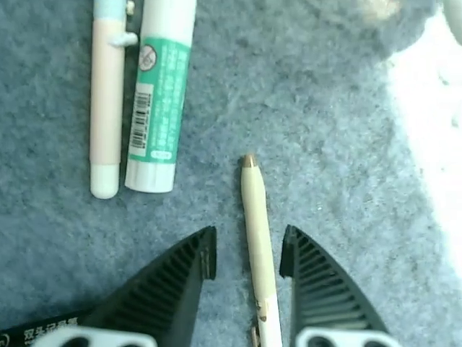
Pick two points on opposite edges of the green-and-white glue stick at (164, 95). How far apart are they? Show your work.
Physical size ≈ 1.9 cm
Edges: (135, 92), (184, 97)
Apparent size = √((184 − 135)² + (97 − 92)²) = 49 px
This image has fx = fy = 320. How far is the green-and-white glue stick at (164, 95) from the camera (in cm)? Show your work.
Distance from the camera = focal length × physical size ÷ apparent size = 320 × 1.9 ÷ 49 = 12.4 cm
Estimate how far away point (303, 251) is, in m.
0.11
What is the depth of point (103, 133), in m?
0.13
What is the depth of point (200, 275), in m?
0.11
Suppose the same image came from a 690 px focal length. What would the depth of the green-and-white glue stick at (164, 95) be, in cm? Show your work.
Distance from the camera = focal length × physical size ÷ apparent size = 690 × 1.9 ÷ 49 = 26.8 cm
